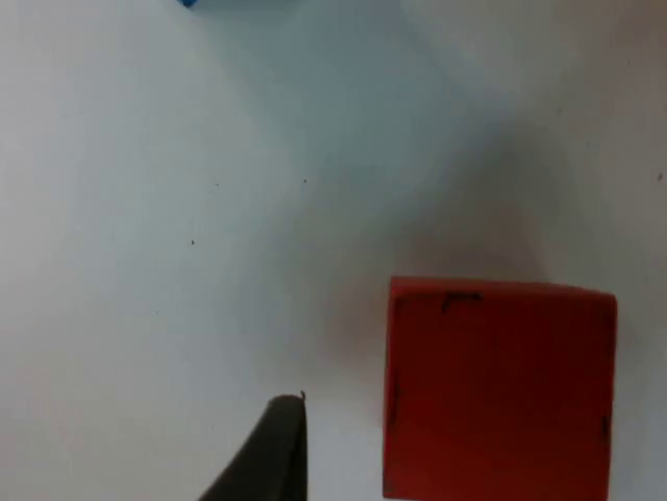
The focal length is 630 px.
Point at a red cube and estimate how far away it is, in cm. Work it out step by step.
Pixel: (499, 386)
Edge pixels: (385, 387), (612, 398)
Size in the image = √((612 - 385)² + (398 - 387)²) = 227 px
Physical size ≈ 4.7 cm
Depth = focal length · physical size / size in the image = 630 · 4.7 / 227 = 13.0 cm
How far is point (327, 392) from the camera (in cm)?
19.3
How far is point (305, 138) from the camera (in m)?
0.193
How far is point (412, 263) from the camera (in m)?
0.191
